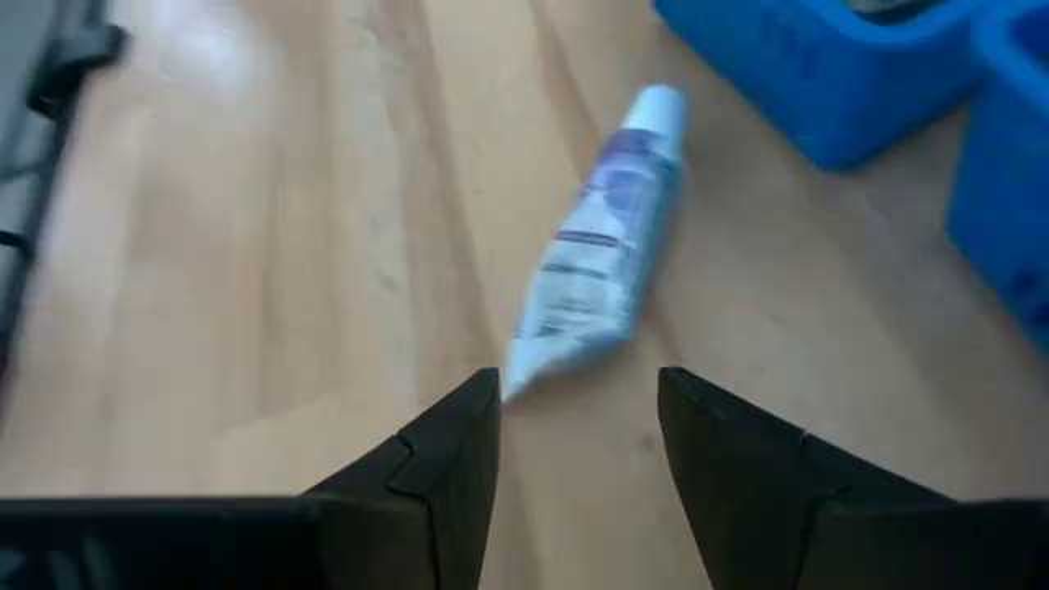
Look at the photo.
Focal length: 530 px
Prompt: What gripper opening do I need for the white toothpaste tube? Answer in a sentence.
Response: From the image, the width of the white toothpaste tube is estimated at 2.7 cm.

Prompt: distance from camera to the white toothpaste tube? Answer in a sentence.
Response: The z-distance from the camera to the white toothpaste tube is 13.3 cm.

